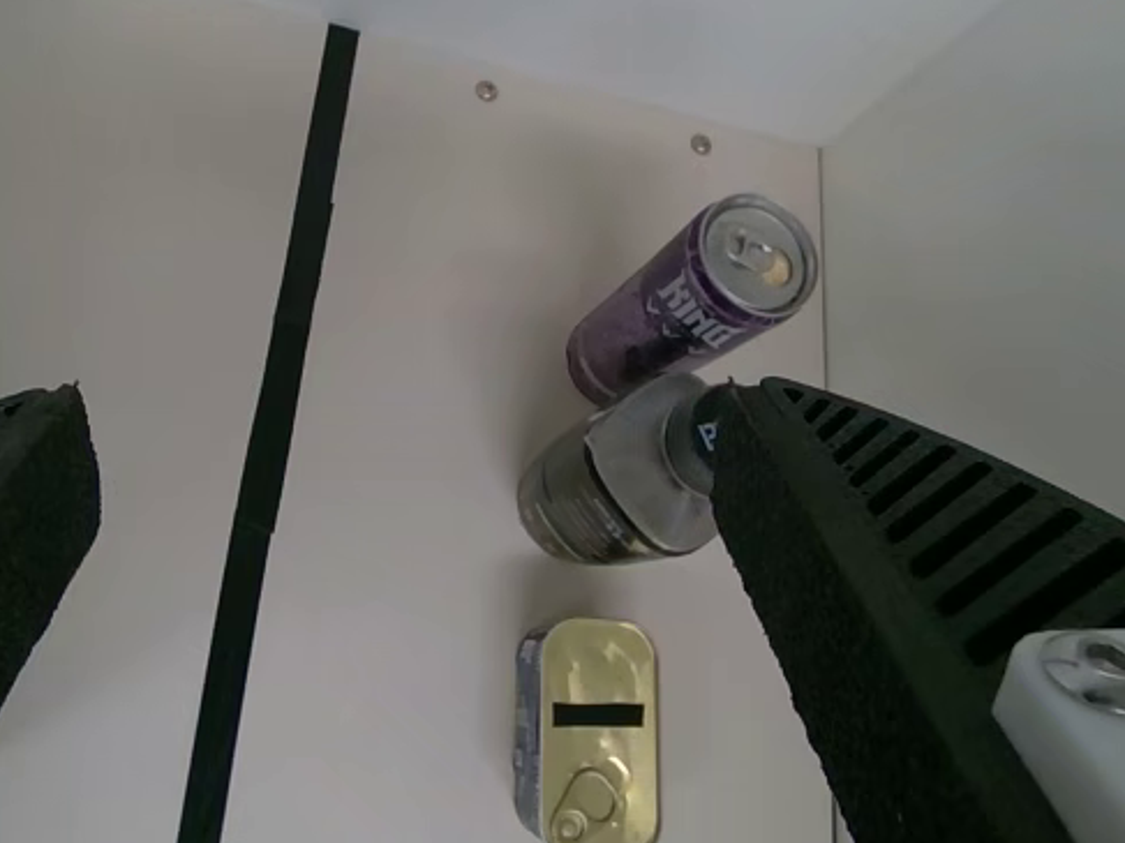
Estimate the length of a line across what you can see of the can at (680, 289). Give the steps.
Actual size: about 5.1 cm
Edges: (659, 250), (717, 355)
Size in the image = sqrt((717 - 659)^2 + (355 - 250)^2) = 120 px
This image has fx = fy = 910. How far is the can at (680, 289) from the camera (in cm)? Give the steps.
Depth = focal length * actual size / size in the image = 910 * 5.1 / 120 = 38.7 cm
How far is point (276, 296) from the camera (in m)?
0.470
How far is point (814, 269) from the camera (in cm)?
37.6
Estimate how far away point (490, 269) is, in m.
0.506
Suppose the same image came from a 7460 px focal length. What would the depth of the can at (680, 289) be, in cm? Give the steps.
Depth = focal length * actual size / size in the image = 7460 * 5.1 / 120 = 317.1 cm
